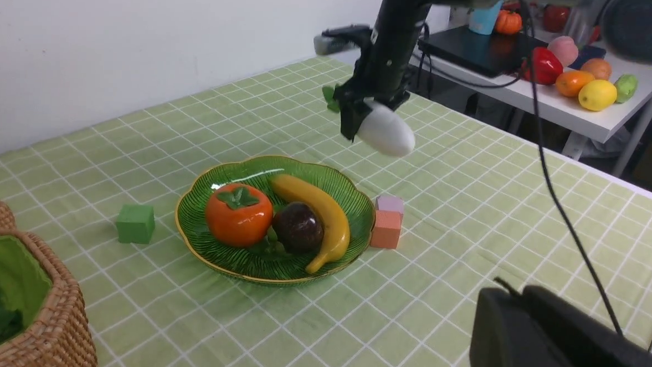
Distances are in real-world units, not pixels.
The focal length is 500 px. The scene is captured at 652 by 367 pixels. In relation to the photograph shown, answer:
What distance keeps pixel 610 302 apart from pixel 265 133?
1.815ft

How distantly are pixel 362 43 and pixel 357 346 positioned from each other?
36.3cm

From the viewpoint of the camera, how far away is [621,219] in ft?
2.444

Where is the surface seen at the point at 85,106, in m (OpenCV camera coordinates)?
(-0.375, -0.120, 0.783)

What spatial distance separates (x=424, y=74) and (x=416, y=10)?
728mm

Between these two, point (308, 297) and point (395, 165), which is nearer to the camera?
point (308, 297)

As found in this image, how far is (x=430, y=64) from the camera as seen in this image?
122.1 cm

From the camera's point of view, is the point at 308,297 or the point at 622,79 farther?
the point at 622,79

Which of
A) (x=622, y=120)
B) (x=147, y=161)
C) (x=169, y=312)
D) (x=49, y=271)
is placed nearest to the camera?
(x=49, y=271)

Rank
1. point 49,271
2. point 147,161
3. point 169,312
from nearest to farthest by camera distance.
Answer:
point 49,271
point 169,312
point 147,161

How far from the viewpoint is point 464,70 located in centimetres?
118.0

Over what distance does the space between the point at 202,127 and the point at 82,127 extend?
7.28 inches

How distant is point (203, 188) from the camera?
64.5 cm

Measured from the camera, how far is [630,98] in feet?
3.554

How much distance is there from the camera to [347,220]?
60.9 cm

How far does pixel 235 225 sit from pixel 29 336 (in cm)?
24.9

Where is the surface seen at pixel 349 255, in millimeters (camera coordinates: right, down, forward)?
(27, 84, 578)

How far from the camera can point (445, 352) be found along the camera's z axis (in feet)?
1.674

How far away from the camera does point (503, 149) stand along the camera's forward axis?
0.885 m

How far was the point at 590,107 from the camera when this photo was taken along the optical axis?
1.018 metres

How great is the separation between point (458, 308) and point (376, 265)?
0.348 ft

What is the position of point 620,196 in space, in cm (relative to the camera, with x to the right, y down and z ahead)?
(46.4, 2.1, 79.8)

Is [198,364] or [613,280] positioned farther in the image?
[613,280]
